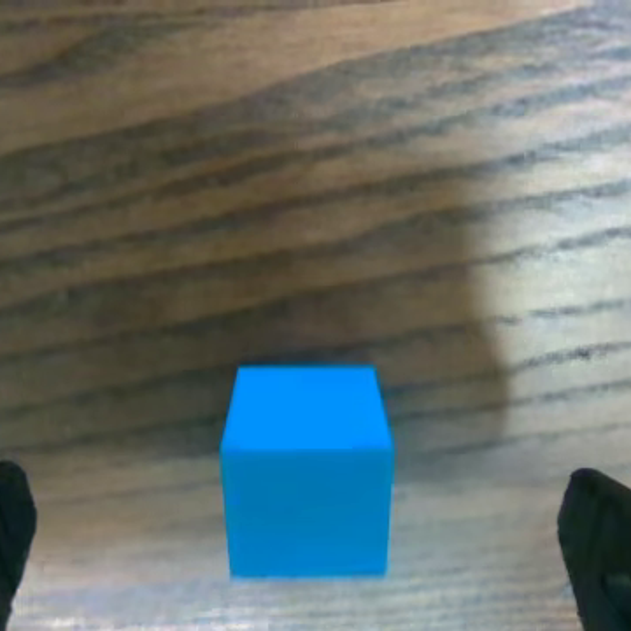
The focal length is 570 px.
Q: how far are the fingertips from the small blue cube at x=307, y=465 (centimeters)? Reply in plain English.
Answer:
The distance from the fingertips to the small blue cube at x=307, y=465 is 1.5 cm.
